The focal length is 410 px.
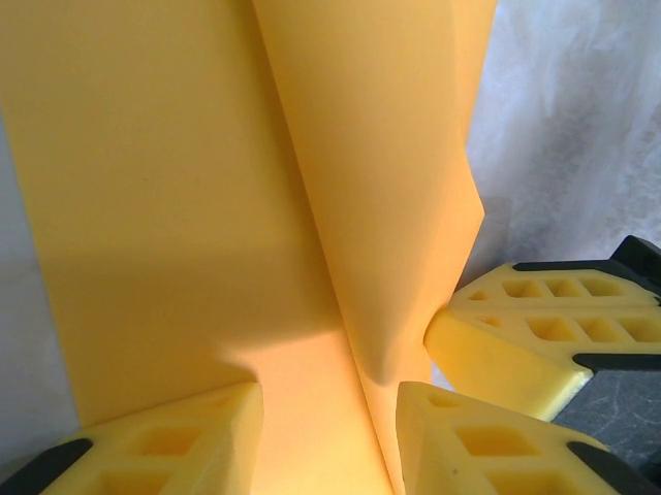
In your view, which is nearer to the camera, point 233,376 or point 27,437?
point 27,437

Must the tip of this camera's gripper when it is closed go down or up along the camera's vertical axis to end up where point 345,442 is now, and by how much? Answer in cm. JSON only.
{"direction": "down", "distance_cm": 2.5}

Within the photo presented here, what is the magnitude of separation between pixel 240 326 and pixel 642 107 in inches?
8.21

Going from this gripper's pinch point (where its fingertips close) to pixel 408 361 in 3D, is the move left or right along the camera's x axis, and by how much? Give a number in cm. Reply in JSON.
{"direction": "right", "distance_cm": 2.1}

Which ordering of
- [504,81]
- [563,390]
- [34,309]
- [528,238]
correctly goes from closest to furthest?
[34,309]
[563,390]
[504,81]
[528,238]

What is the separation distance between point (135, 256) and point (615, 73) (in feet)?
0.581

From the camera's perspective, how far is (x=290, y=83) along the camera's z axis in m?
0.065

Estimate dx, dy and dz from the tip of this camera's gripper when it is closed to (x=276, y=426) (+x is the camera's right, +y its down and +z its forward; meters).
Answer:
(-0.013, 0.009, 0.007)

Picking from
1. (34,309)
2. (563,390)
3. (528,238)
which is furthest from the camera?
(528,238)

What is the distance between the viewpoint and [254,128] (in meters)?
0.067

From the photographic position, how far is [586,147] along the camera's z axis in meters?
0.160

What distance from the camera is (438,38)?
0.070 m

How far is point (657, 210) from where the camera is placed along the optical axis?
284 millimetres

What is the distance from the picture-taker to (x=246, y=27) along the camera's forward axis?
0.198 ft

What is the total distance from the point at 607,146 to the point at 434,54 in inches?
5.78

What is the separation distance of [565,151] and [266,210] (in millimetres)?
127

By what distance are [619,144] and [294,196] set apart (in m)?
0.179

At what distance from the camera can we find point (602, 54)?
0.452 feet

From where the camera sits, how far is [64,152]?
5.2 centimetres

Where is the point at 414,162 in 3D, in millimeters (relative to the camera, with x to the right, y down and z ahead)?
(17, -17, 77)

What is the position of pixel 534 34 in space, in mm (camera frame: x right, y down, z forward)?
(57, -58, 108)

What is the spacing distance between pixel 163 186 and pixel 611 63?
0.164m

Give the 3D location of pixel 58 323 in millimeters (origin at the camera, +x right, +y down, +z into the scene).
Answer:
(-39, 11, 60)

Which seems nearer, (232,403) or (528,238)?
(232,403)

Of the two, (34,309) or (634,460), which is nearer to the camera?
(34,309)

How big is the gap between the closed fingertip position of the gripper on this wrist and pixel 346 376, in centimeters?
1.9

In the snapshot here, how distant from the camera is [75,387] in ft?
0.214
